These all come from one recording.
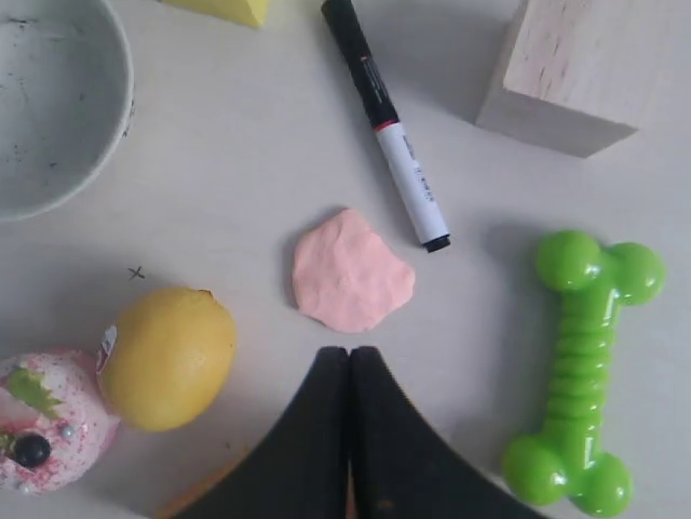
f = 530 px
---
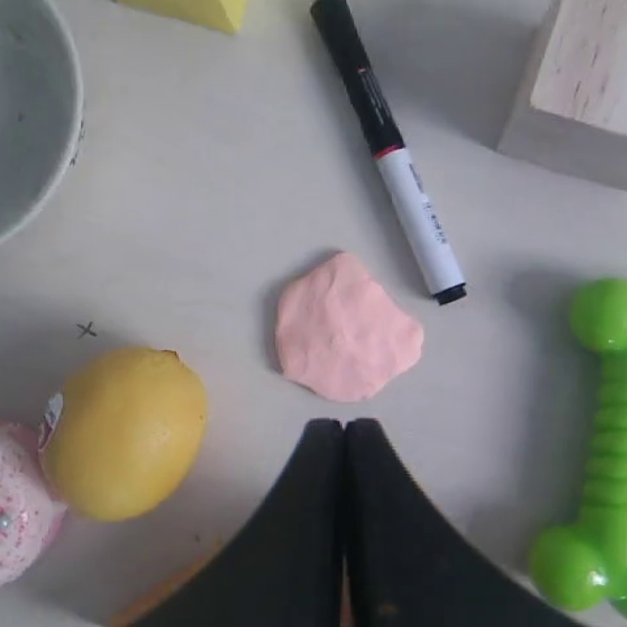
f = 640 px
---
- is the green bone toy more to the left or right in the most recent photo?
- right
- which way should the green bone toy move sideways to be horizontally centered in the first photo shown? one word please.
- left
